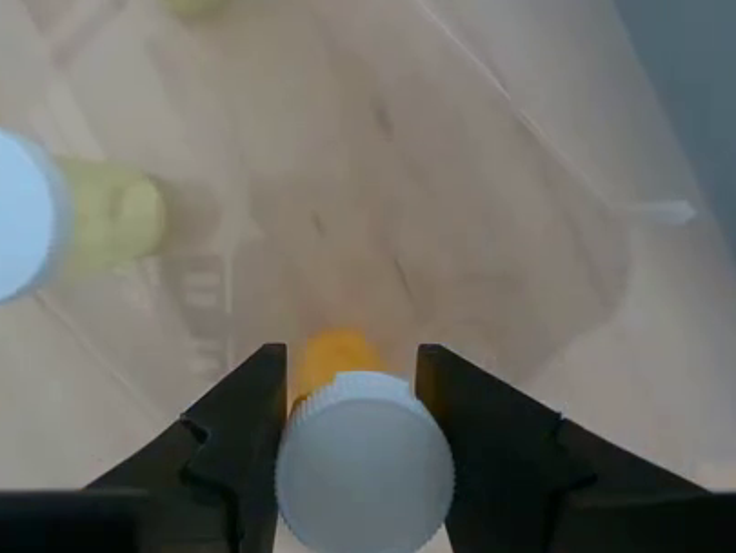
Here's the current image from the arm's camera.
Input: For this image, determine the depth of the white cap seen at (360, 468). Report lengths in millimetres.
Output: 82 mm.
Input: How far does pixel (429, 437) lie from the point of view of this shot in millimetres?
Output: 83 mm.
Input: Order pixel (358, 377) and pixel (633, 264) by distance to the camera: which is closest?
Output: Pixel (358, 377).
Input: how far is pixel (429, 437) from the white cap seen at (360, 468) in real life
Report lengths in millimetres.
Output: 10 mm.
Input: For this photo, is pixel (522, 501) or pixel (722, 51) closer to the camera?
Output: Pixel (522, 501).
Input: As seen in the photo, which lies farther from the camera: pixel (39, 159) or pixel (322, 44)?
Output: Pixel (322, 44).
